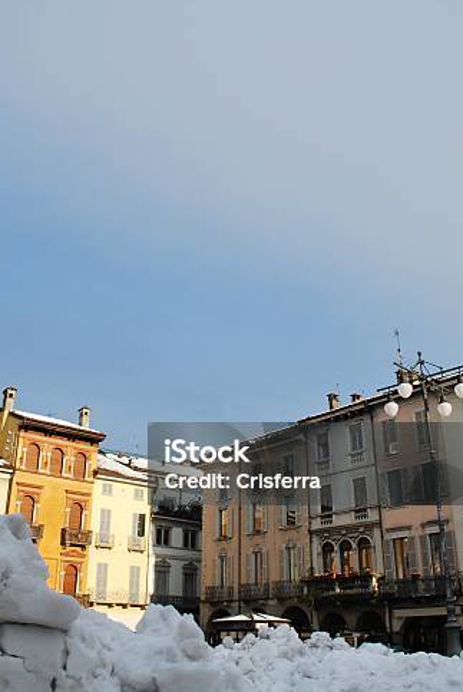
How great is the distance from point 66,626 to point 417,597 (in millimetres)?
29526

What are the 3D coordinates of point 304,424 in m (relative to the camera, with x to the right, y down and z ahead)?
(4.25, 4.58, 42.39)

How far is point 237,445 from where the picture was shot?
4609 centimetres

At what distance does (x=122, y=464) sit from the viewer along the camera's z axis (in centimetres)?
4903

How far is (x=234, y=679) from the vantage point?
24.3 ft

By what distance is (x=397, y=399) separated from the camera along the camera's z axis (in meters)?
37.4

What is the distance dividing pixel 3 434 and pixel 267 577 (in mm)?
17139

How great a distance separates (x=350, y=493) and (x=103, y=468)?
49.5 feet

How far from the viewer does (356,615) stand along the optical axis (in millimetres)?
36304

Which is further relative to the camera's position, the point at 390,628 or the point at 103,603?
the point at 103,603

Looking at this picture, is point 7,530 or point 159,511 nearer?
point 7,530

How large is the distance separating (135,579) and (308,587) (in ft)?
35.7

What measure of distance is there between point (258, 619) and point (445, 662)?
14690mm

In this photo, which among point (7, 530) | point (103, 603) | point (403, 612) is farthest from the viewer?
point (103, 603)

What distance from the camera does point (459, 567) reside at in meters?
33.4

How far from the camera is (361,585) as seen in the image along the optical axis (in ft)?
118

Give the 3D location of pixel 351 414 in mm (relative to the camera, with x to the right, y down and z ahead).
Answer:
(6583, 3747, 39854)

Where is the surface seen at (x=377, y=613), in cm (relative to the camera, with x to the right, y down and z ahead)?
(712, 1306, 3595)

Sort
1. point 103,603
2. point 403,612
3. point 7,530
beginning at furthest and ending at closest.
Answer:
point 103,603 > point 403,612 > point 7,530

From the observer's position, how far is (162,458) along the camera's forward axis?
48796 millimetres

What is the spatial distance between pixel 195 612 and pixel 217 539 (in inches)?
226

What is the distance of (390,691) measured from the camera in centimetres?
928
